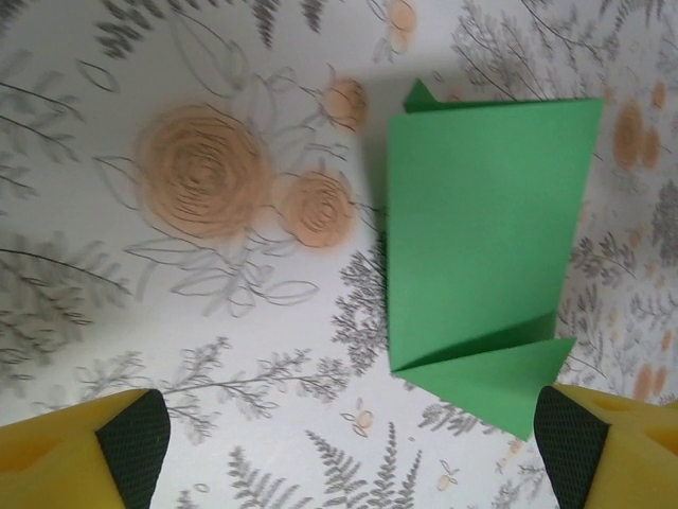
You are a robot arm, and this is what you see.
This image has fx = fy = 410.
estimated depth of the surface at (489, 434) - 9.0 in
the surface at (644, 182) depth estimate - 12.1 in
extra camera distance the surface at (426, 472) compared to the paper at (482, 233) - 1.3 in
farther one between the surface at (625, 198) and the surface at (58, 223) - the surface at (625, 198)
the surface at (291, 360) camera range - 5.9 in
